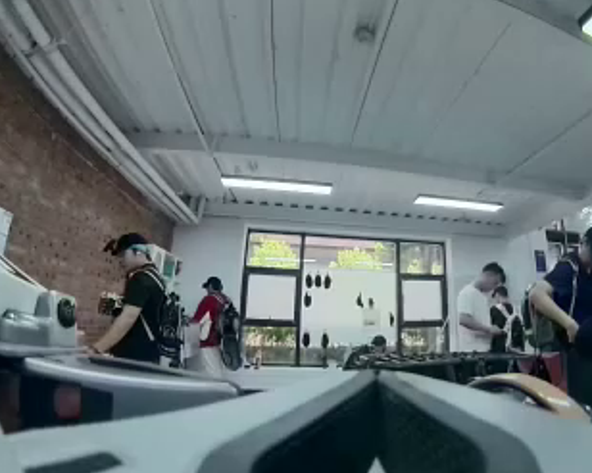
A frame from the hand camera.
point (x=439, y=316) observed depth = 4.44m
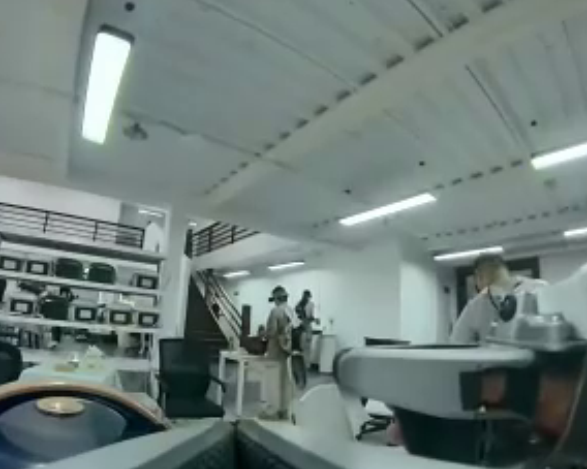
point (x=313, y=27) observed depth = 1.77m
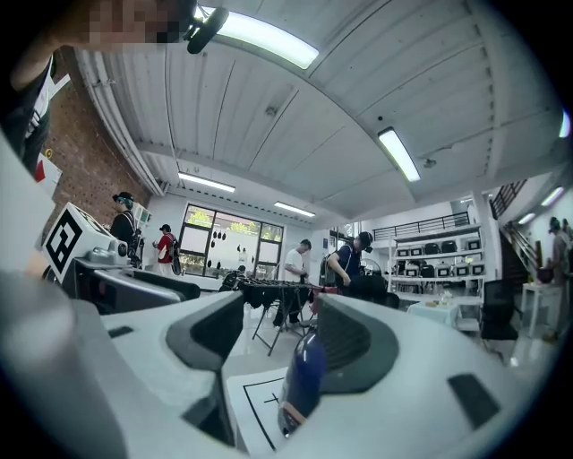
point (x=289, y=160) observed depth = 2.16m
